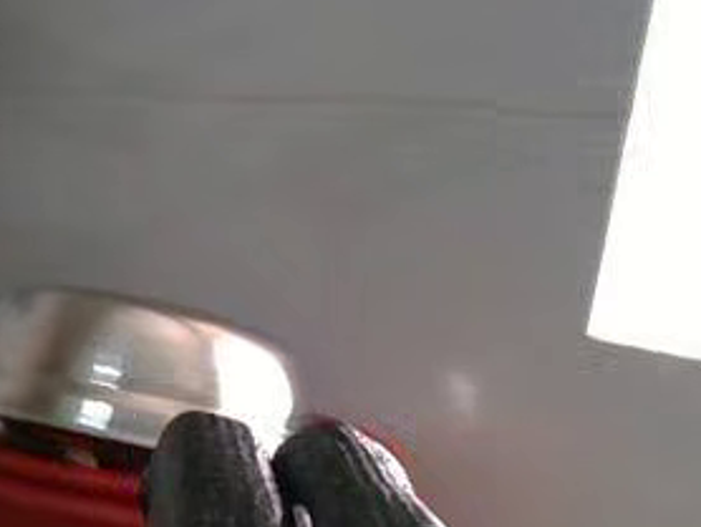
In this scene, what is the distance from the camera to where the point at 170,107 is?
810 mm

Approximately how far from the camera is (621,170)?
0.677m

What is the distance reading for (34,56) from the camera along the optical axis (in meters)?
0.864

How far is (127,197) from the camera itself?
2.671 ft

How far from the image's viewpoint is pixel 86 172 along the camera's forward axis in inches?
32.71

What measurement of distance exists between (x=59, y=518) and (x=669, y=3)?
49.0 centimetres

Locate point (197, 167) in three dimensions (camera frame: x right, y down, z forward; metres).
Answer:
(-0.119, -0.074, 0.798)

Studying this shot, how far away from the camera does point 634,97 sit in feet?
2.243

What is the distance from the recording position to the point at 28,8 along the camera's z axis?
2.860 ft

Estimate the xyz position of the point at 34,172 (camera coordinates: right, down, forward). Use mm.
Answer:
(-269, -79, 853)

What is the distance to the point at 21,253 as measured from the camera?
853 millimetres

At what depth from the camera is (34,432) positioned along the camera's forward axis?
448 mm

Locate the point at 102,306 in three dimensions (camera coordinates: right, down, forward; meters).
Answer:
(-0.127, 0.021, 0.513)
